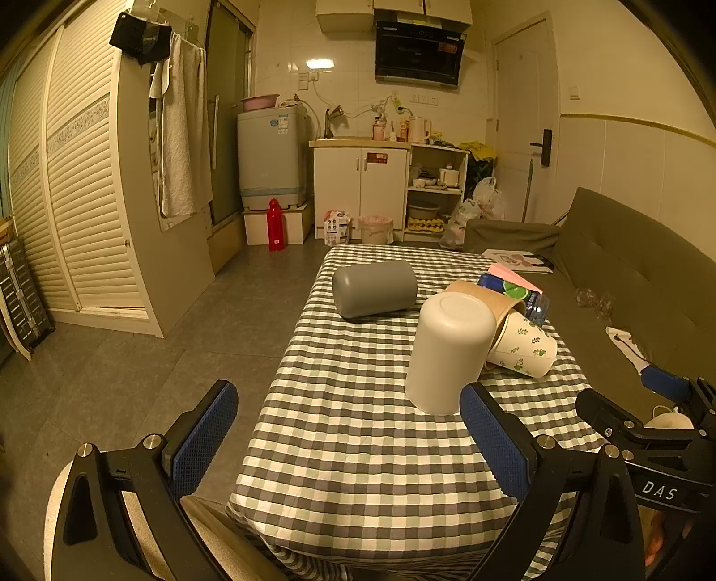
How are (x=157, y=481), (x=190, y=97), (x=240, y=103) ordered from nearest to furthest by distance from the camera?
(x=157, y=481), (x=190, y=97), (x=240, y=103)

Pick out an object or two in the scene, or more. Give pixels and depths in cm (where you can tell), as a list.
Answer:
- grey cup [373, 289]: 34.6 cm
- brown paper cup [485, 299]
- leaf-printed paper cup [523, 351]: 24.6 cm
- green sofa [627, 276]
- table [358, 447]: 21.1 cm
- pink packet [514, 276]

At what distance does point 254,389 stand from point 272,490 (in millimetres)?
788

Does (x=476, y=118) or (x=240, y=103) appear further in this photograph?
(x=476, y=118)

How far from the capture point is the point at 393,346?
327 mm

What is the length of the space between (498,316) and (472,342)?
0.083m

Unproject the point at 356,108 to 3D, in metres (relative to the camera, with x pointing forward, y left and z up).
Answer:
(1.938, -0.075, 1.708)

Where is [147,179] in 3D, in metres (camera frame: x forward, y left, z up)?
(0.856, 0.859, 0.542)

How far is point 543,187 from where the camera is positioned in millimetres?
1319

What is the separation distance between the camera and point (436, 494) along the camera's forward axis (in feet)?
0.550

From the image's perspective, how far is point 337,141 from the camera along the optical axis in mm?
1774

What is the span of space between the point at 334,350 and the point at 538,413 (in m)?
0.246

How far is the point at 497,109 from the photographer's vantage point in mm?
1683

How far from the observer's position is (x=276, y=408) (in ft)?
0.803

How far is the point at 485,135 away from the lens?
1.953 meters

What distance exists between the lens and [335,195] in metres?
1.995

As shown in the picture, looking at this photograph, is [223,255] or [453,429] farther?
[223,255]

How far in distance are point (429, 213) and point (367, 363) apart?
2.098 m
